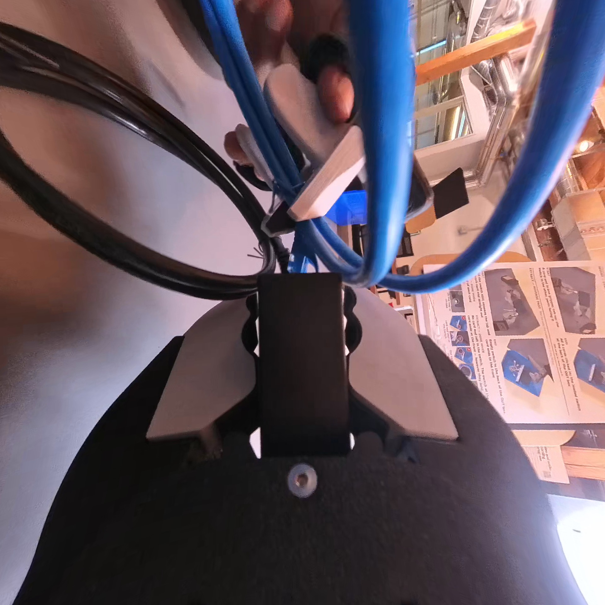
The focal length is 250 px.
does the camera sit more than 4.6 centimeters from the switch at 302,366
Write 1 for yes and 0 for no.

1

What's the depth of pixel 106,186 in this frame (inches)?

Roughly 4.4 inches.

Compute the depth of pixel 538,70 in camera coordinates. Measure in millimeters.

Roughly 3278 millimeters.

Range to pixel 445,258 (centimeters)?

Roughly 49.3 centimeters.

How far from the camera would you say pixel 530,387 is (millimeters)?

Roughly 429 millimeters.

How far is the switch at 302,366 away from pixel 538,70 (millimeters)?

Roughly 5364 millimeters.

